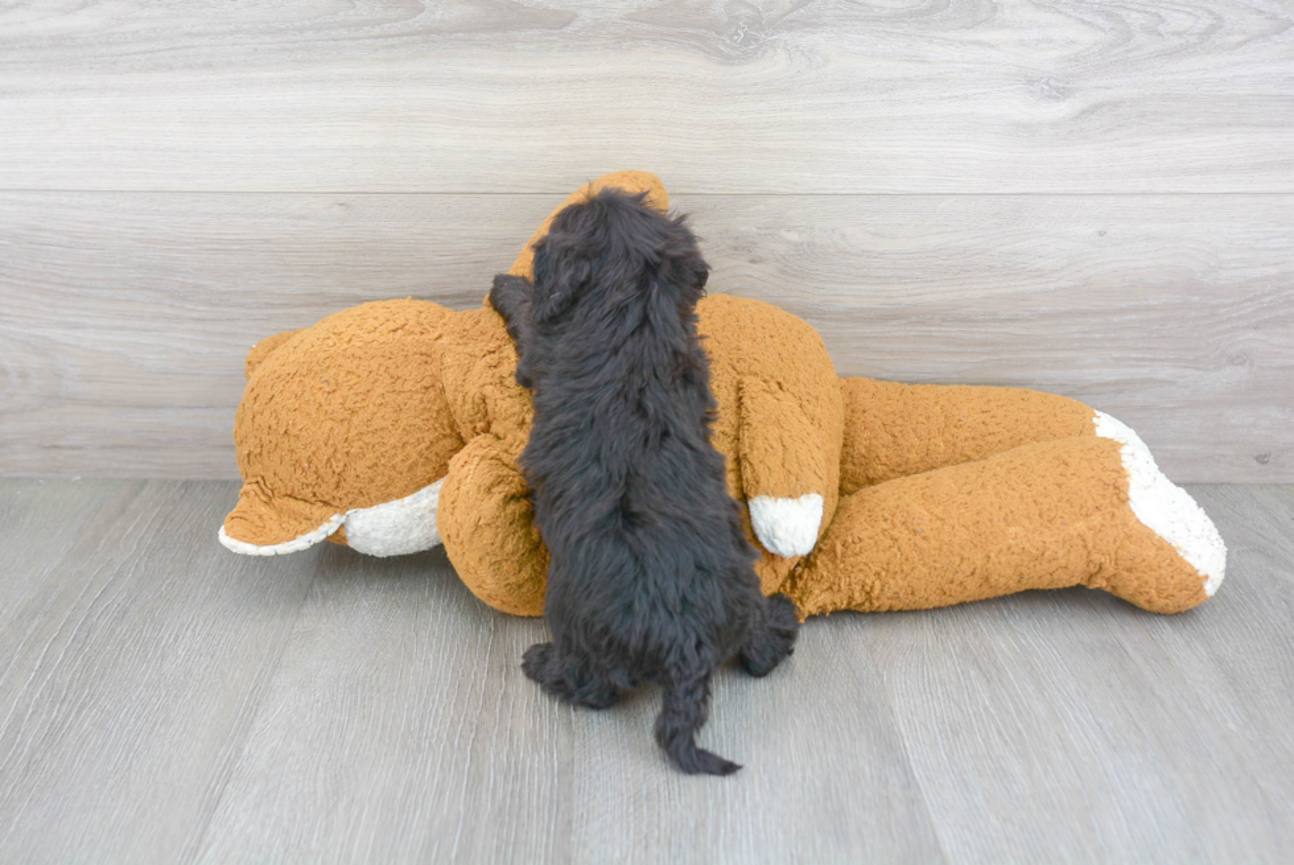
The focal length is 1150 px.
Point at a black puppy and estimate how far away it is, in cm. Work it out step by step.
Pixel: (633, 476)
Edges: (589, 202), (684, 769)
Span in the image = √((684 − 589)² + (769 − 202)²) = 575 px
Actual span ≈ 34.8 cm
Depth = focal length × actual span ÷ span in the image = 1150 × 34.8 ÷ 575 = 69.6 cm
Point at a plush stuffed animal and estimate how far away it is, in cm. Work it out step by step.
Pixel: (782, 441)
Edges: (243, 417), (1218, 536)
Span in the image = √((1218 − 243)² + (536 − 417)²) = 982 px
Actual span ≈ 69.1 cm
Depth = focal length × actual span ÷ span in the image = 1150 × 69.1 ÷ 982 = 80.9 cm
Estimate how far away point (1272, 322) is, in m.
0.946
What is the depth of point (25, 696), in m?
0.770
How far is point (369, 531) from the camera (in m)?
0.826
